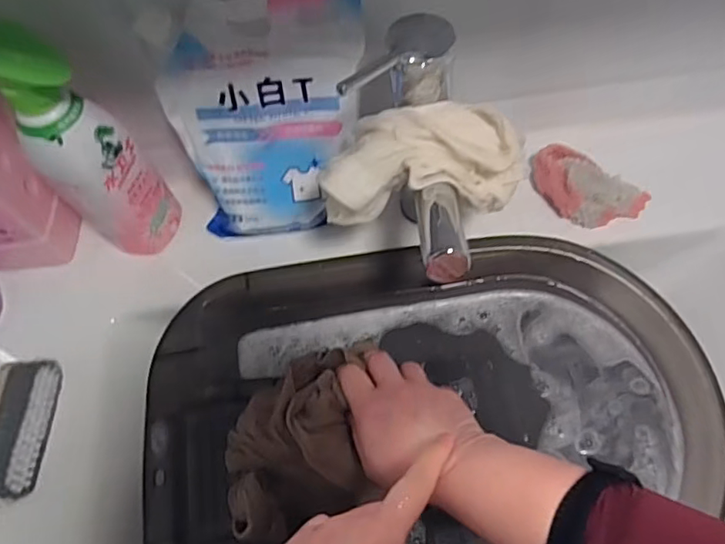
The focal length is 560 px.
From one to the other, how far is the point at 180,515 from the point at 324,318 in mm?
212

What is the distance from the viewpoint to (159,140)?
530mm

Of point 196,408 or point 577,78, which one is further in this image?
point 577,78

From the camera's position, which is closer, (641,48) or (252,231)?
(252,231)

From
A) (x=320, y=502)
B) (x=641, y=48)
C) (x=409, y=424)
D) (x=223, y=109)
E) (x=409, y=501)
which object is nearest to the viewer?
(x=409, y=501)

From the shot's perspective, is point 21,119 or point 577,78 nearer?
point 21,119

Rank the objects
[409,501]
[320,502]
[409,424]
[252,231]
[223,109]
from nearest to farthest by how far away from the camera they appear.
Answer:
[409,501], [409,424], [320,502], [223,109], [252,231]

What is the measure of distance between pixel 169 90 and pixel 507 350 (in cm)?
37.0

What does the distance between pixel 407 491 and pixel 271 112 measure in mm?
316

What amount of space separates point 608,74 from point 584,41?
0.155 feet

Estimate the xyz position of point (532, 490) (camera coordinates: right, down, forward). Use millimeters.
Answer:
(95, 122, 303)

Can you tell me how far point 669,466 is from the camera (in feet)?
1.52

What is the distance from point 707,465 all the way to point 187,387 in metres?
0.44

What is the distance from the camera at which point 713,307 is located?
52.5cm

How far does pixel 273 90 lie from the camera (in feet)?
1.51

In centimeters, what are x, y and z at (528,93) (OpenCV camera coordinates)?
(20.8, -22.4, 68.5)

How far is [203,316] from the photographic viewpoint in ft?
1.65

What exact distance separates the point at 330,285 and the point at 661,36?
0.44 m

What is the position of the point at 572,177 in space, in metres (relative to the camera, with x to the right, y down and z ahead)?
(0.193, -0.087, 0.500)

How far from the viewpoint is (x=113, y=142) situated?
17.90 inches

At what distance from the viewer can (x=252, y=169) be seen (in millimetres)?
493

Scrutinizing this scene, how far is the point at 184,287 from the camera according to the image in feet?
1.97

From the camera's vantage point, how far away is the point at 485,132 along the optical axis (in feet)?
1.28
